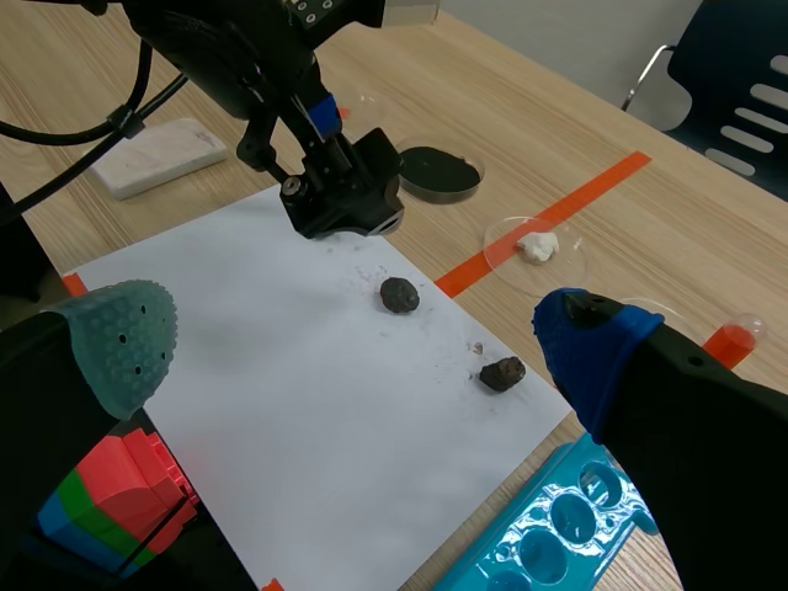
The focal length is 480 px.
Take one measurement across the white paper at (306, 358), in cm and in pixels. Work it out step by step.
Actual size ≈ 21.3 cm
Edges: (190, 478), (404, 258)
Size in the image = √((404 − 190)² + (478 − 258)²) = 307 px
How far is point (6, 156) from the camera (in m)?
0.40
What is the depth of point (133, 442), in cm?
25.4
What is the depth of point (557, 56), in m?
1.18
